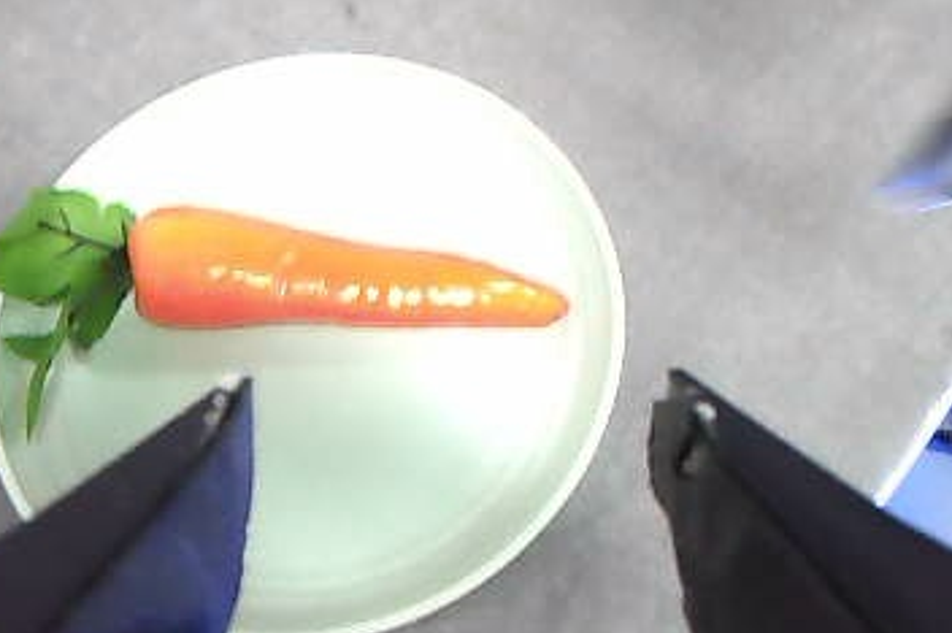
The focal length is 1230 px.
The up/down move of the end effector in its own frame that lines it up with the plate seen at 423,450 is 14.7 cm down.
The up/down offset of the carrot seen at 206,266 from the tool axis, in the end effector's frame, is 9.6 cm down.
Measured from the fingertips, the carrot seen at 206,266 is 27.2 cm away.
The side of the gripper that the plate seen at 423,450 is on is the left.
